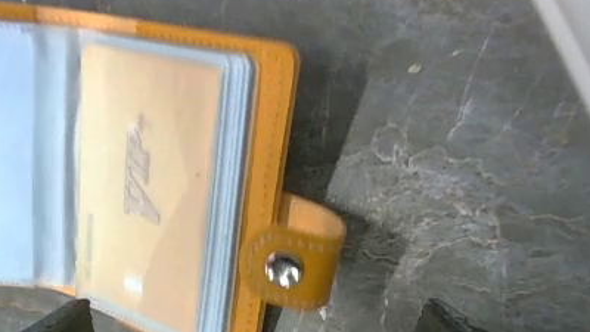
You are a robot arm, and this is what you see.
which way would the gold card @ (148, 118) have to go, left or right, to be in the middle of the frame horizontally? right
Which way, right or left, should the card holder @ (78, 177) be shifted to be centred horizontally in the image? right
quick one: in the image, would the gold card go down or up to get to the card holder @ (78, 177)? down
